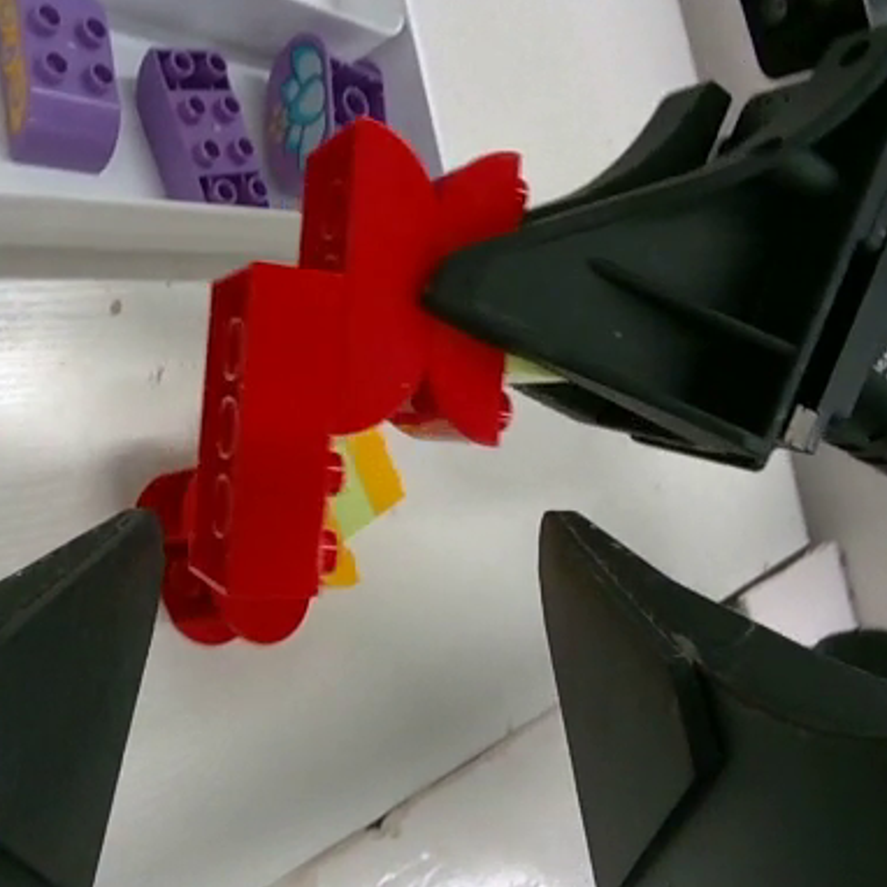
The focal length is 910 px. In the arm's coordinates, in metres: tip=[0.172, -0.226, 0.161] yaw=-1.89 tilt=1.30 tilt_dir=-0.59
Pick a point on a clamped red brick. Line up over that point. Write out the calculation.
Clamped red brick: pixel (328, 349)
Where the gripper would land: (244, 555)
Gap right in the image: about 0.006 m
Gap up in the image: about 0.039 m
Image right, in the arm's axes = (cos(yaw), sin(yaw)) = (cos(-1.89), sin(-1.89)) = (-0.314, -0.949)
Image up, in the arm's axes = (-sin(yaw), cos(yaw)) = (0.949, -0.314)
Move = gap right * image right + gap up * image up = 0.006 * (-0.314, -0.949) + 0.039 * (0.949, -0.314) = (0.035, -0.018) m
New position = tip + move = (0.172, -0.226) + (0.035, -0.018) = (0.207, -0.244) m
Distance to move = sqrt(0.035^2 + (-0.018)^2) = 0.039 m
Lined up before moving (within 0.02 m)? 0.039 >= 0.02, so no
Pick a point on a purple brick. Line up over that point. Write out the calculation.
Purple brick: pixel (59, 91)
Where the gripper would land: (244, 555)
Gap right in the image: about -0.007 m
Gap up in the image: about 0.159 m
Image right, in the arm's axes = (cos(yaw), sin(yaw)) = (cos(-1.89), sin(-1.89)) = (-0.314, -0.949)
Image up, in the arm's axes = (-sin(yaw), cos(yaw)) = (0.949, -0.314)
Move = gap right * image right + gap up * image up = -0.007 * (-0.314, -0.949) + 0.159 * (0.949, -0.314) = (0.153, -0.043) m
New position = tip + move = (0.172, -0.226) + (0.153, -0.043) = (0.325, -0.269) m
Distance to move = sqrt(0.153^2 + (-0.043)^2) = 0.159 m
Lined up before moving (within 0.02 m)? 0.159 >= 0.02, so no
